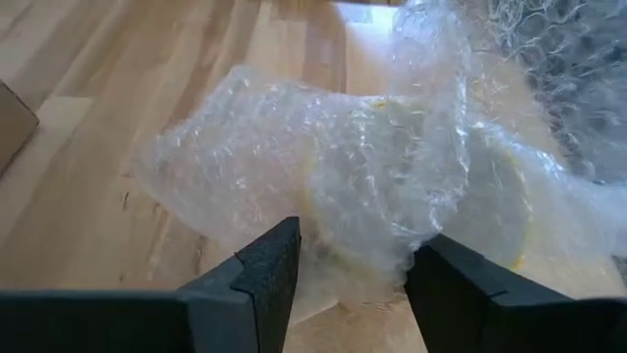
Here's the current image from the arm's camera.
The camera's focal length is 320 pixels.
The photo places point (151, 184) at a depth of 23.4 centimeters.
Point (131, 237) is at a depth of 21.7 centimeters.
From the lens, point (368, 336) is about 19.3 centimeters away.
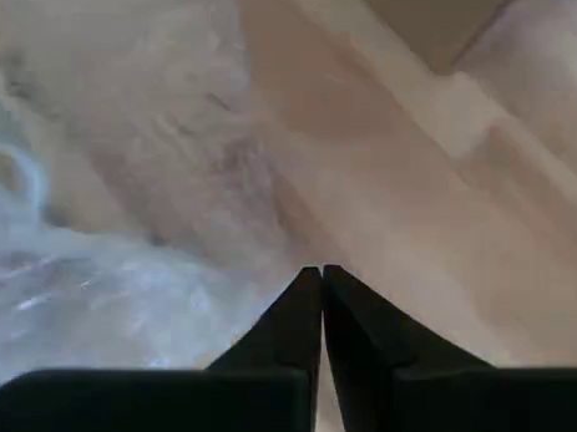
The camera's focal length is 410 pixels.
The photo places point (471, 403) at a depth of 3.9 centimeters.
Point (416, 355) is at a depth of 6.0 centimeters.
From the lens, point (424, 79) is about 19.4 centimeters away.
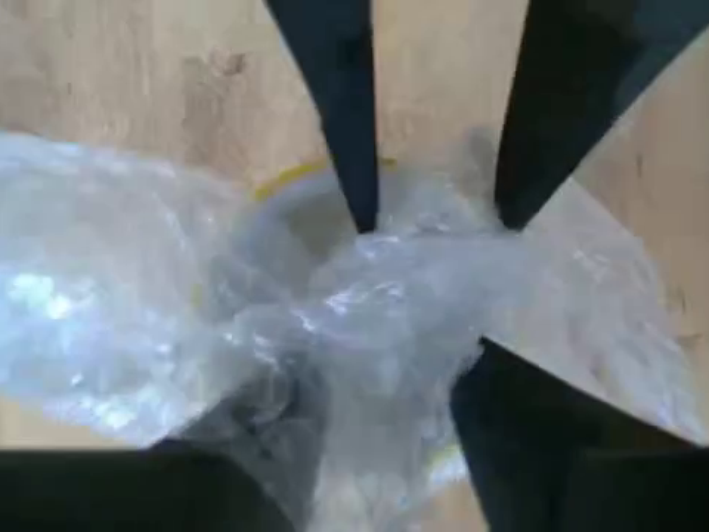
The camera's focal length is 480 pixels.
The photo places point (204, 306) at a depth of 19.7 centimeters.
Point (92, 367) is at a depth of 19.9 centimeters.
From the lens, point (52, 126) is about 20.5 centimeters away.
